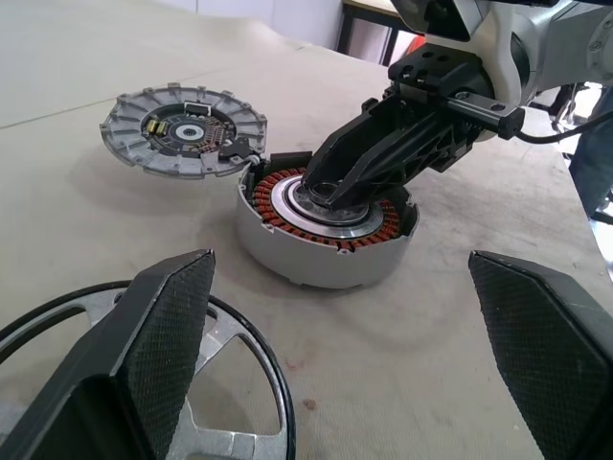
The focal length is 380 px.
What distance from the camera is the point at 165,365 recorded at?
6.9 cm

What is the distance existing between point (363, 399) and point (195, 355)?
0.211 feet

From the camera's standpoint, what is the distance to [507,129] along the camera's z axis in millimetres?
149

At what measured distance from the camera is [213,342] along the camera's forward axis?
0.342 ft

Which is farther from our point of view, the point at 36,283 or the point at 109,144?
the point at 109,144

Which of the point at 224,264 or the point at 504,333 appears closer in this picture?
the point at 504,333

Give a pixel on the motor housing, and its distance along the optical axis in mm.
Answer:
(298, 261), 155 mm

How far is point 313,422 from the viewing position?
0.116m

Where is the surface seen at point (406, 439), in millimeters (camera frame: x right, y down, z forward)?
(31, 65, 116)

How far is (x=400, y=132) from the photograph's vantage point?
17.0 centimetres

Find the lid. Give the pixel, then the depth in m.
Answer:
[182, 128], 0.207 m

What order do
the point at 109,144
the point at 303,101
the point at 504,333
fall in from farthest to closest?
the point at 303,101, the point at 109,144, the point at 504,333

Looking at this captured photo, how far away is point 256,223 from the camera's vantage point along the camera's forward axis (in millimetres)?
159

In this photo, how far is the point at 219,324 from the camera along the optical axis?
0.107 meters

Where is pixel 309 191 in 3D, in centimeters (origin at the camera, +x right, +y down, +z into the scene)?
(0.1, -1.9, 18.1)

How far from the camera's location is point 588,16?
0.180 meters

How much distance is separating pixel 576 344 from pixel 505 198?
0.233 meters

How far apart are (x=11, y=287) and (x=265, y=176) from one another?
0.117 m
